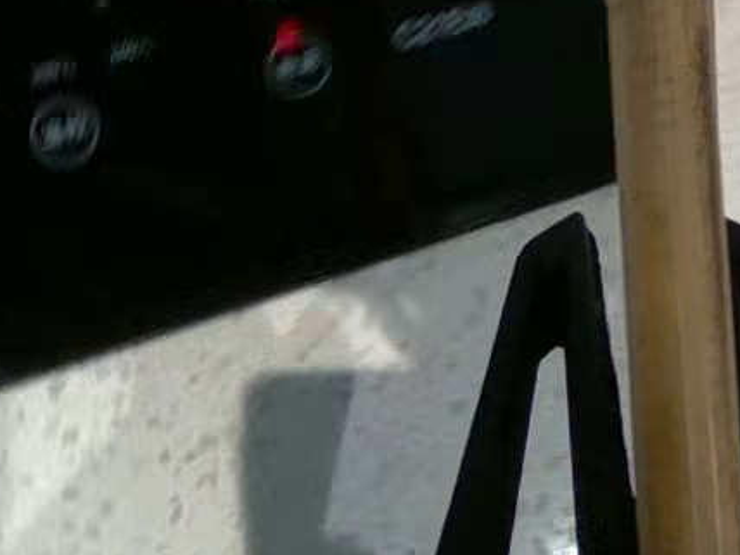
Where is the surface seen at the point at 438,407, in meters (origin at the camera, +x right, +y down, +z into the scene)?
(0.014, 0.025, 0.218)

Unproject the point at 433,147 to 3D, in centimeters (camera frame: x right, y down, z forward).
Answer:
(1.3, -2.6, 22.5)

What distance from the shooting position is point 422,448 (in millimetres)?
216

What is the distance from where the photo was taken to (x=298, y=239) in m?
0.222

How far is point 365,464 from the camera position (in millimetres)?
215

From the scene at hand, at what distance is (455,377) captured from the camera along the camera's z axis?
219mm

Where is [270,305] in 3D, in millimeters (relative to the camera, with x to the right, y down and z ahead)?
(-18, 5, 220)

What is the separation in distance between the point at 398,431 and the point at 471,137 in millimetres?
60

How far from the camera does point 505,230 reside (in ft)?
0.735

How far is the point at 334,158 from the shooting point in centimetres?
22.5

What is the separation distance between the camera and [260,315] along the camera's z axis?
22.0 centimetres

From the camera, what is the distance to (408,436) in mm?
216

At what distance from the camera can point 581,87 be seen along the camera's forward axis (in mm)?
228
